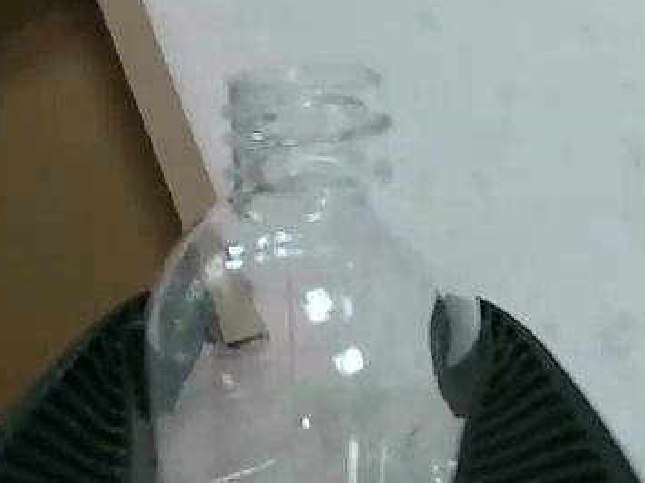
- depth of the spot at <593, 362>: 0.283 metres
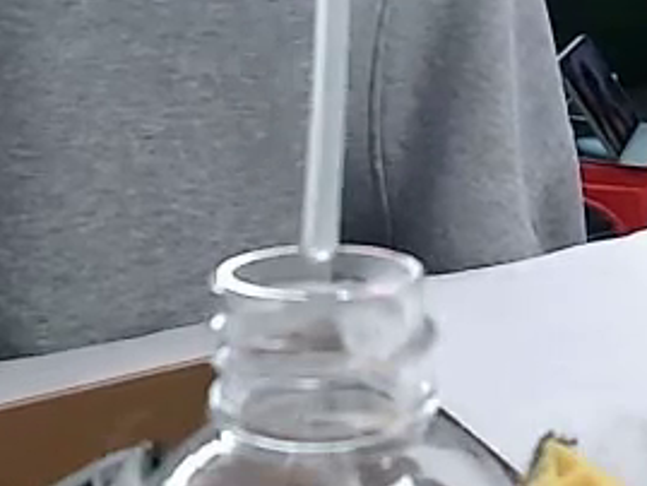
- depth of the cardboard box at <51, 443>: 0.340 metres
